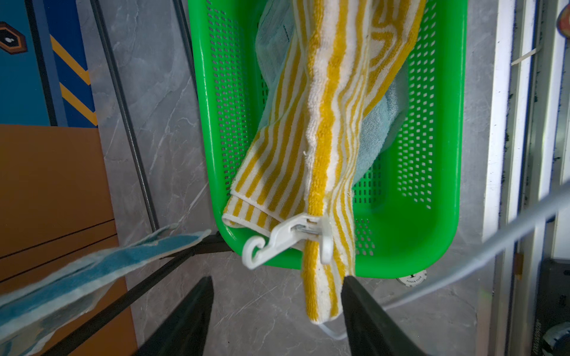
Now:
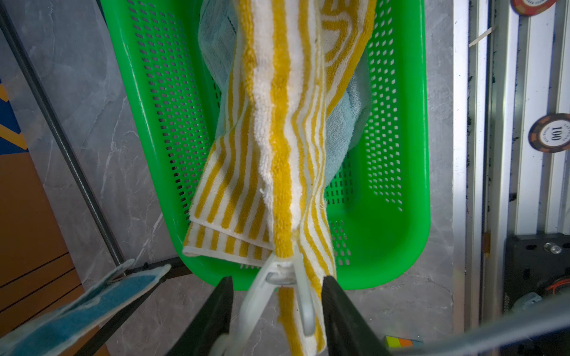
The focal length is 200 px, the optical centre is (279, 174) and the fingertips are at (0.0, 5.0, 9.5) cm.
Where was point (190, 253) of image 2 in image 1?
[227, 219]
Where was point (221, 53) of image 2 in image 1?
[273, 56]
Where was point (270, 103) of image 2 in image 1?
[325, 76]
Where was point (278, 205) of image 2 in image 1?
[317, 165]
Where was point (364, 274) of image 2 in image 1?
[386, 264]
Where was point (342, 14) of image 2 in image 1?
[388, 26]
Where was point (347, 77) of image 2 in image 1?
[387, 82]
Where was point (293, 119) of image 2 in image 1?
[339, 97]
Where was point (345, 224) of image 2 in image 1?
[371, 222]
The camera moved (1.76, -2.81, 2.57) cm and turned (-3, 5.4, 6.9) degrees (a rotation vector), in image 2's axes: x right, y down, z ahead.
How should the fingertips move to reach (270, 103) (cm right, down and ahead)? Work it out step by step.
In image 1: (325, 76)
Lens distortion: small, but non-square pixels can throw off triangulation
Estimated depth ≈ 9.0 cm
Right of the camera ≈ -0.4 cm
Down from the camera ≈ -3.0 cm
Offset = (right, down, depth) - fingertips = (-0.4, -3.0, 9.0) - (0.0, 5.0, 9.5) = (-0.4, -8.0, -0.5) cm
Between the fingers? no
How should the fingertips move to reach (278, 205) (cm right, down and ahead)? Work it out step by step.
In image 1: (317, 165)
Lens distortion: small
Corrected for the turn = (317, 165) rotated by (3, -5.4, -6.9) degrees = (296, 151)
Disparity in y = 151 - 205 = -54 px
Pixels from centre = 151 - 174 = -23 px
Depth = (focal length · move down - pixels from centre · move ahead) / disparity = (200 · (-2.81) - (-23) · 2.57) / (-54) = (-562 - (-59.11)) / (-54) = -502.89 / (-54) = 9.3 cm
Right of the camera ≈ 0.0 cm
Down from the camera ≈ 1.3 cm
Offset = (right, down, depth) - fingertips = (0.0, 1.3, 9.3) - (0.0, 5.0, 9.5) = (0.0, -3.7, -0.2) cm
Between the fingers? no
